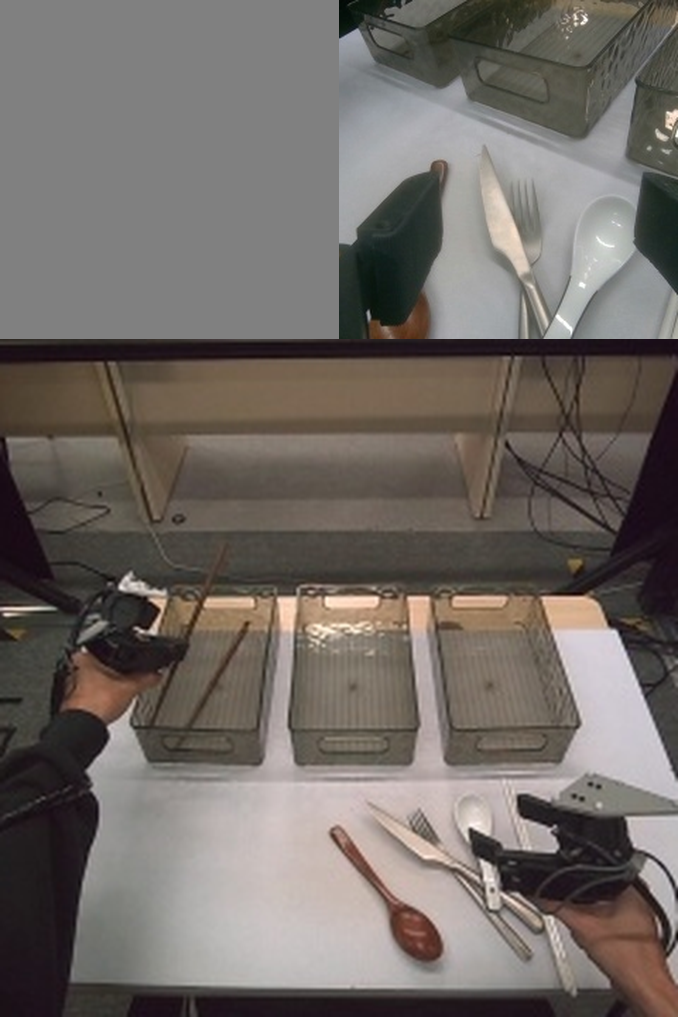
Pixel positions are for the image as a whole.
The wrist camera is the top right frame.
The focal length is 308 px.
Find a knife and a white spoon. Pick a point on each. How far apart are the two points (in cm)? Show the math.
Knife: at (499, 212), depth ≈ 23.0 cm
White spoon: at (596, 245), depth ≈ 20.6 cm
Difference in the image plane ≈ 6.9 cm
Depth difference = 23.0 − 20.6 = 2.4 cm
Straight-line distance = √(difference in the image plane² + depth difference²) = √(6.9² + 2.4²) = 7.3 cm
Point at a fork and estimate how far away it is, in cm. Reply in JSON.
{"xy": [527, 208], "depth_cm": 24.6}
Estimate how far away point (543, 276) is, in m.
0.210
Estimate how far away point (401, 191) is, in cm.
8.3
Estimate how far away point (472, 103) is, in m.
0.349
